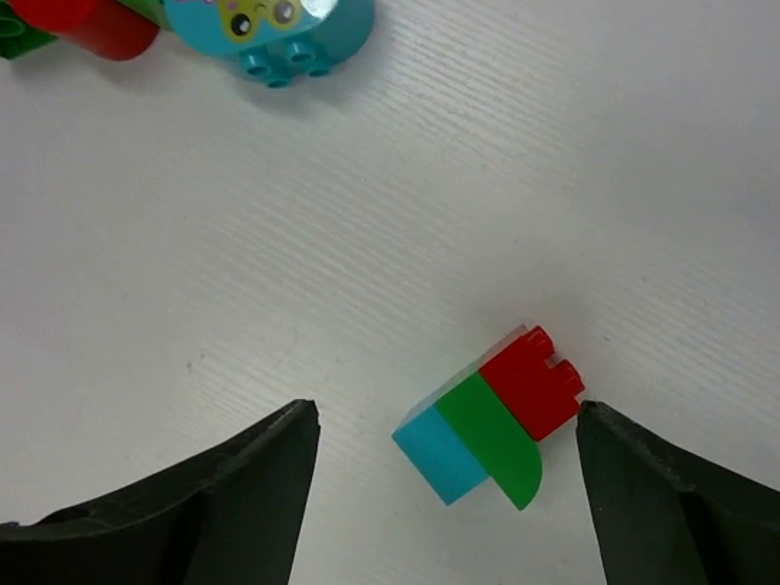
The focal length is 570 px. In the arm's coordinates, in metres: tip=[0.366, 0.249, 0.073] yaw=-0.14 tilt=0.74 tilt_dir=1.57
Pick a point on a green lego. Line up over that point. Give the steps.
Green lego: at (15, 39)
Going straight down, the gripper lands at: (460, 382)
Error right in the image ≈ -0.175 m
Error up in the image ≈ 0.126 m
Image right, in the arm's axes = (cos(yaw), sin(yaw)) = (cos(-0.14), sin(-0.14)) = (0.990, -0.140)
Image up, in the arm's axes = (-sin(yaw), cos(yaw)) = (0.140, 0.990)
Move = error right · image right + error up · image up = -0.175 · (0.990, -0.140) + 0.126 · (0.140, 0.990) = (-0.156, 0.149) m
Target = tip + move = (0.366, 0.249) + (-0.156, 0.149) = (0.210, 0.398) m
Length of the move = √((-0.156)² + 0.149²) = 0.216 m
Already lined up (within 0.02 m)? 0.216 ≥ 0.02, so no
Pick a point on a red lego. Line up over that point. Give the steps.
Red lego: at (540, 389)
Going straight down, the gripper lands at: (460, 382)
Error right in the image ≈ 0.026 m
Error up in the image ≈ -0.002 m
Image right, in the arm's axes = (cos(yaw), sin(yaw)) = (cos(-0.14), sin(-0.14)) = (0.990, -0.140)
Image up, in the arm's axes = (-sin(yaw), cos(yaw)) = (0.140, 0.990)
Move = error right · image right + error up · image up = 0.026 · (0.990, -0.140) + (-0.002) · (0.140, 0.990) = (0.025, -0.006) m
Target = tip + move = (0.366, 0.249) + (0.025, -0.006) = (0.391, 0.243) m
Length of the move = √(0.025² + (-0.006)²) = 0.026 m
Already lined up (within 0.02 m)? 0.026 ≥ 0.02, so no
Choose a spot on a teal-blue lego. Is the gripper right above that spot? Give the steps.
Teal-blue lego: at (425, 436)
Going straight down, the gripper lands at: (460, 382)
Error right in the image ≈ -0.012 m
Error up in the image ≈ -0.020 m
Image right, in the arm's axes = (cos(yaw), sin(yaw)) = (cos(-0.14), sin(-0.14)) = (0.990, -0.140)
Image up, in the arm's axes = (-sin(yaw), cos(yaw)) = (0.140, 0.990)
Move = error right · image right + error up · image up = -0.012 · (0.990, -0.140) + (-0.020) · (0.140, 0.990) = (-0.015, -0.018) m
Target = tip + move = (0.366, 0.249) + (-0.015, -0.018) = (0.351, 0.231) m
Length of the move = √((-0.015)² + (-0.018)²) = 0.023 m
Lined up (within 0.02 m)? 0.023 ≥ 0.02, so no
